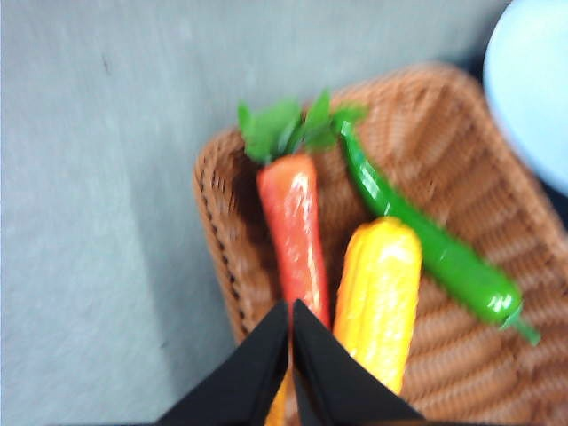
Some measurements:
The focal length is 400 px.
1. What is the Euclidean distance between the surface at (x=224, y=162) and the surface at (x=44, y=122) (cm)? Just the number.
20.1
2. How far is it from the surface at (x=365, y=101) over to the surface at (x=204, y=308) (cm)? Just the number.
18.5
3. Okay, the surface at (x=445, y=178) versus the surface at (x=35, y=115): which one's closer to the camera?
surface at (x=445, y=178)
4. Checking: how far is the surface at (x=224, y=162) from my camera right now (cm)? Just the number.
26.9
